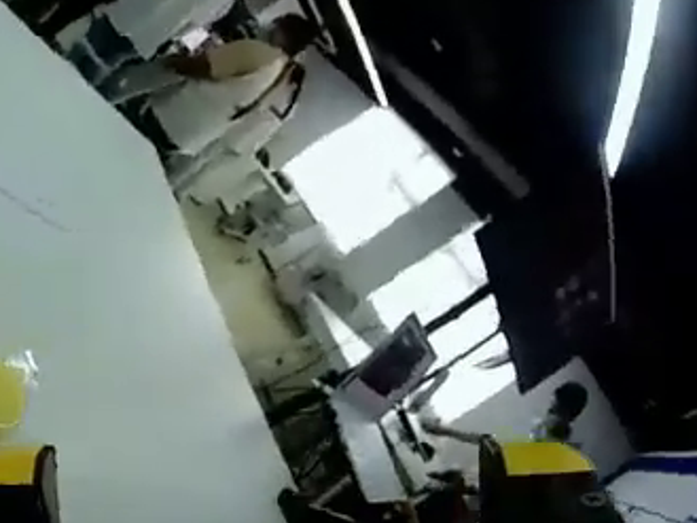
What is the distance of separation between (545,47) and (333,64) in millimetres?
4392

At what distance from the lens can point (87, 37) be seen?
6.500 ft

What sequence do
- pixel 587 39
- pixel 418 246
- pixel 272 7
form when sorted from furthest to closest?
pixel 272 7 → pixel 418 246 → pixel 587 39

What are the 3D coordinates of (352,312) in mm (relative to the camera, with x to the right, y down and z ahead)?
(53, 560, 4956)

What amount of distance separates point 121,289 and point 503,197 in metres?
4.646

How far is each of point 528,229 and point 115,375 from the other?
0.763 metres

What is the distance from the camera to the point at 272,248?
16.972ft

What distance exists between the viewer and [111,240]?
2.143 feet

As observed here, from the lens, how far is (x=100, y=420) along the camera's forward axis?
1.305 ft

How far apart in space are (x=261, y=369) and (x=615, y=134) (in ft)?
9.744

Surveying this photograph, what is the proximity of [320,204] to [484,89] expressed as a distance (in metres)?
2.536

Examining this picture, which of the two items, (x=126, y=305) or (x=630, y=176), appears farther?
(x=630, y=176)

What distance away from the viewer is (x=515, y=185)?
418.1cm

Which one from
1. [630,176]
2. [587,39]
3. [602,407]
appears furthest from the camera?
[602,407]

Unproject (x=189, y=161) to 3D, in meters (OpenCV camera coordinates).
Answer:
(-1.343, -0.853, 3.594)

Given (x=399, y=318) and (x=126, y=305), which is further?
(x=399, y=318)

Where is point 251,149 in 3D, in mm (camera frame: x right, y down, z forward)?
(-833, -978, 3751)

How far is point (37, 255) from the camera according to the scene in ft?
1.443

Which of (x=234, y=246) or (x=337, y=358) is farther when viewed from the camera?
(x=234, y=246)

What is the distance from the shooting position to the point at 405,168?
5.587 m

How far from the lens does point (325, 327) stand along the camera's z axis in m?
2.307

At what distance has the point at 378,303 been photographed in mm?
5067

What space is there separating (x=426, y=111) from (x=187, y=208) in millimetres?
2948
